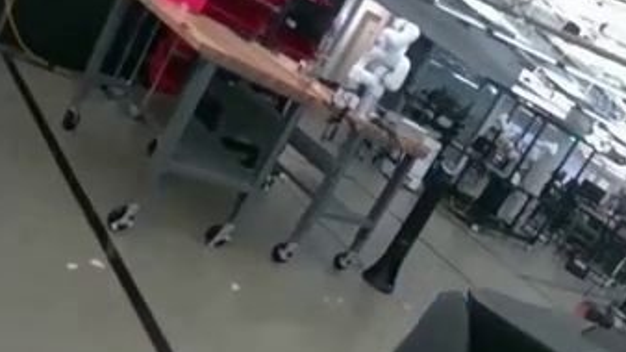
Nearer to camera: the spot at column 269, row 271, or the spot at column 115, row 286?

the spot at column 115, row 286

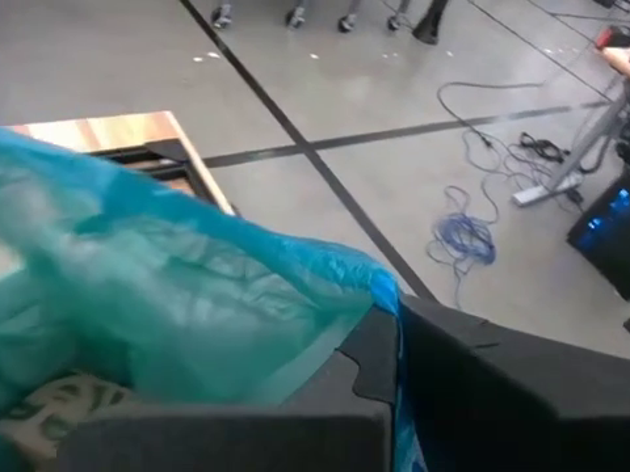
Nearer to camera: the spot at column 331, row 390, or the spot at column 87, row 83?

the spot at column 331, row 390

